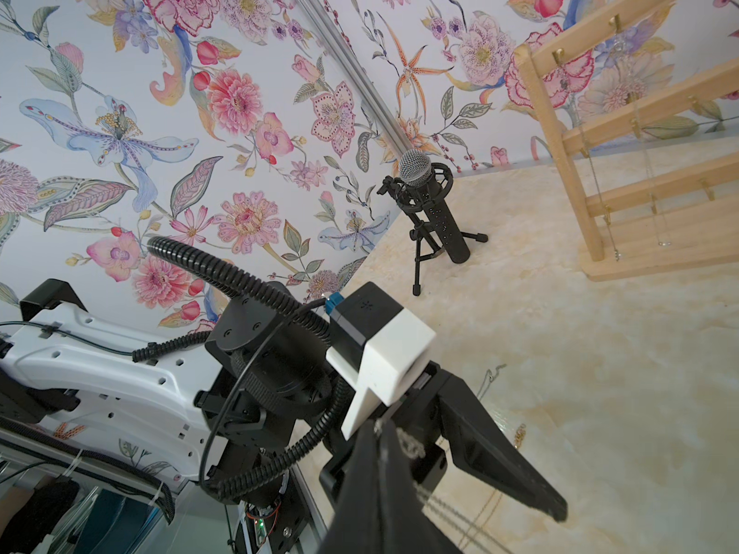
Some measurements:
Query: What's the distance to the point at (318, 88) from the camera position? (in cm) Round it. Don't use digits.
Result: Seventy-nine centimetres.
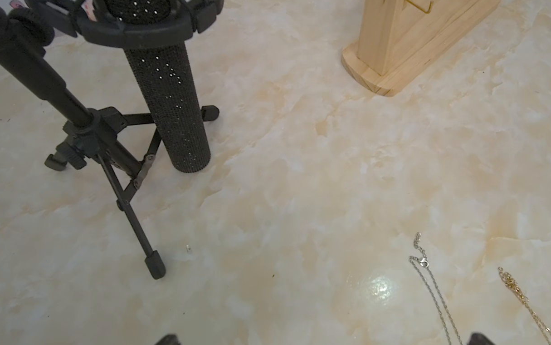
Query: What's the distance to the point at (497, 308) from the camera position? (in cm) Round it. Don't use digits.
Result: Twenty-three centimetres.
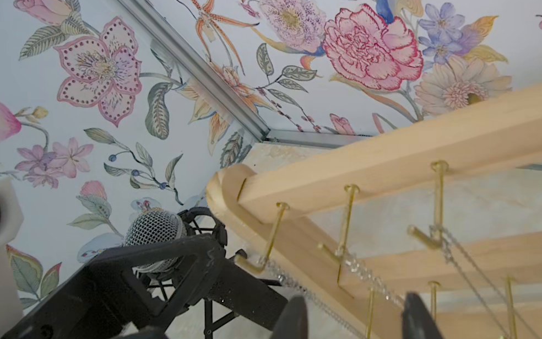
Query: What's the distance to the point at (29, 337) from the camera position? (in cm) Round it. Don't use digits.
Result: Twenty-three centimetres.
